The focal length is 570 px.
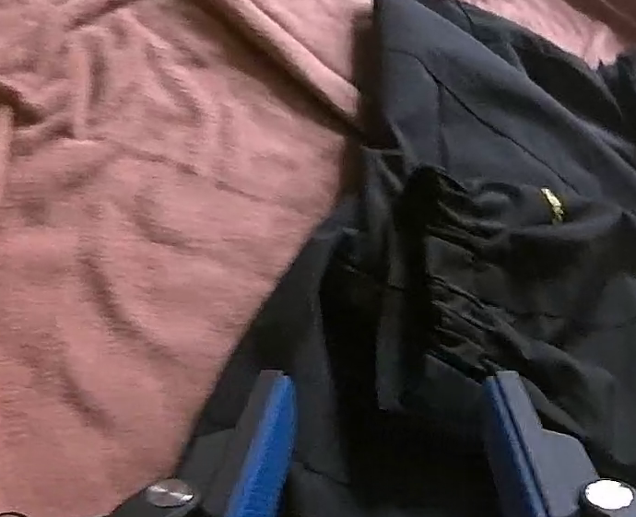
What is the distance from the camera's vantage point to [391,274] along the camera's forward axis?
202 mm

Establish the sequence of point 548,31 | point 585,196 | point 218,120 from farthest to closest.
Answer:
point 548,31
point 585,196
point 218,120

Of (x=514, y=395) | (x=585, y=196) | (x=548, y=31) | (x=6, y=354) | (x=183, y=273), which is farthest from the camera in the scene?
(x=548, y=31)

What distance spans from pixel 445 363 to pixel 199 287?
0.089m

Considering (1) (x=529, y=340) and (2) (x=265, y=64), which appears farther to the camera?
(2) (x=265, y=64)

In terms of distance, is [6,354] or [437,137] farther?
[437,137]

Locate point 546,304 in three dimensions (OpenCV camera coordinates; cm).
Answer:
(9.8, 2.1, 23.0)

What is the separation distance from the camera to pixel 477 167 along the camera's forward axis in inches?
10.35

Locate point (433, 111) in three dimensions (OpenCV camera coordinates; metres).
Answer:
(0.056, -0.072, 0.266)

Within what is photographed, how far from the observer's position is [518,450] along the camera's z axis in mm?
87

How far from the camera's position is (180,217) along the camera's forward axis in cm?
20.6

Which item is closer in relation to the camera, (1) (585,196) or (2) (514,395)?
(2) (514,395)

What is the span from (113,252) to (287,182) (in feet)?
0.265

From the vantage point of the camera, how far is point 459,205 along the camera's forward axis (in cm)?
22.5

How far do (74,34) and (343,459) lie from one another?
0.206 m

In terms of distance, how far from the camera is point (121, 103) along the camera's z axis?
21.8 centimetres

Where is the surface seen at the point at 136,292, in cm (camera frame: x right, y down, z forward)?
(-6.2, 1.2, 18.5)

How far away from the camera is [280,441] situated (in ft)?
0.339

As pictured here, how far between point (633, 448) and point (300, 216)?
185 mm

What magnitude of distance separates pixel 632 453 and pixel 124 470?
0.697 ft

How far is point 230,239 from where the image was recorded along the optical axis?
0.692 ft

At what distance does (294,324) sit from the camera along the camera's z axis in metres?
0.178

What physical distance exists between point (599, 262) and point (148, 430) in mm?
222
